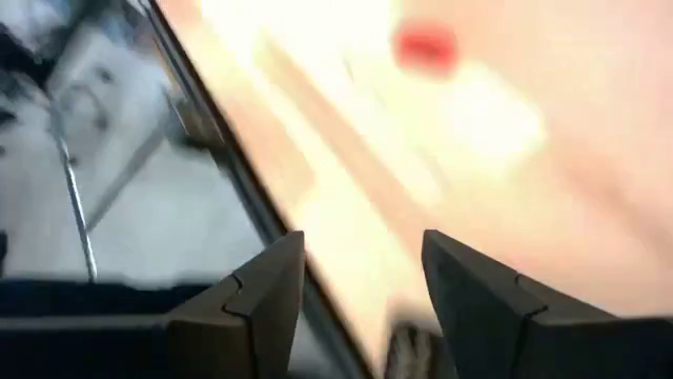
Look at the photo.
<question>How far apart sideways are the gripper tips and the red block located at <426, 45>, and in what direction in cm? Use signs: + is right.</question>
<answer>5.6</answer>
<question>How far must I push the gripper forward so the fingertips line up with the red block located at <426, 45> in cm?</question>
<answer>17.7</answer>
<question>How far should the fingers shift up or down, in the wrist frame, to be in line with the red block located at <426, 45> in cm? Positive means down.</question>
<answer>-6.5</answer>
